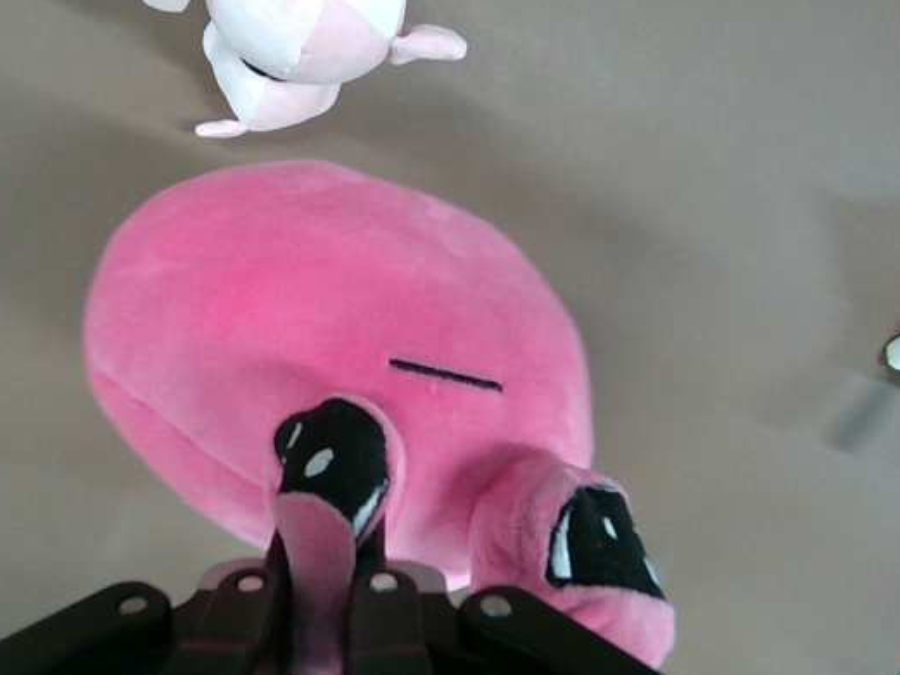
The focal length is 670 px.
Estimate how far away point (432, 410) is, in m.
0.193
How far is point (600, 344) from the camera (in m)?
0.619
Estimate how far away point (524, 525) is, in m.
0.168
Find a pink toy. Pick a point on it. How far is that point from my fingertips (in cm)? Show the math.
Where the fingertips would meet: at (333, 559), depth ≈ 16.4 cm
Pink toy: at (329, 354), depth ≈ 19.5 cm
Forward = object depth − fingertip depth = 19.5 − 16.4 = 3.1 cm
Right of the fingertips ≈ -0.3 cm
Down from the fingertips ≈ -4.8 cm
Straight-line distance = √(forward² + right² + down²) = √(3.1² + (-0.3)² + (-4.8)²) = 5.7 cm
